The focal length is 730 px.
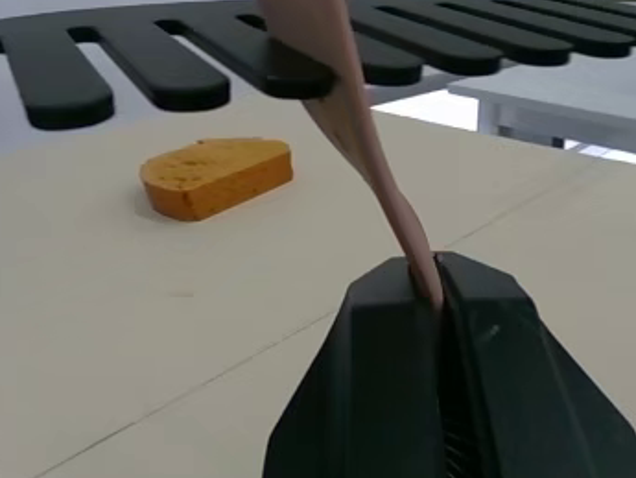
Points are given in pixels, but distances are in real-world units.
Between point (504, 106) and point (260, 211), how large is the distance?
1.971 feet

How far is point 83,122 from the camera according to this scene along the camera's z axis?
0.067m

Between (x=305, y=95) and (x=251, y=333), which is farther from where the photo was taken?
(x=251, y=333)

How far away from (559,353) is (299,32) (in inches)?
1.68

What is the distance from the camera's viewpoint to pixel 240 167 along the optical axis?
514 millimetres

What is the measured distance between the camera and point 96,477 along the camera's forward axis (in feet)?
0.875

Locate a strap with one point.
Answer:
(316, 6)

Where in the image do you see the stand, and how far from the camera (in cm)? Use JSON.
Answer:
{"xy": [294, 61], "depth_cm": 7.5}

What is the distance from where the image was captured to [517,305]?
0.077 metres

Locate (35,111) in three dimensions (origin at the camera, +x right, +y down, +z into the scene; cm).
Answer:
(-2.5, -1.1, 6.5)

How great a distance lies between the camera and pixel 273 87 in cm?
7.0

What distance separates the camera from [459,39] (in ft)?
0.304

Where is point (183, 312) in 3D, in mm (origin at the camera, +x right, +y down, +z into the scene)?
(-68, 37, 375)

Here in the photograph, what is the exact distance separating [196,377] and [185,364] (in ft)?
0.041

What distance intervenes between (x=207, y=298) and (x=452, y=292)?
319mm

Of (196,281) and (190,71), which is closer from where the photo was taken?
(190,71)

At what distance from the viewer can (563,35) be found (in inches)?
3.77

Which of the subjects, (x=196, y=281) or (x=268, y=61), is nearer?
(x=268, y=61)

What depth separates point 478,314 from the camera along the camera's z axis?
0.075m
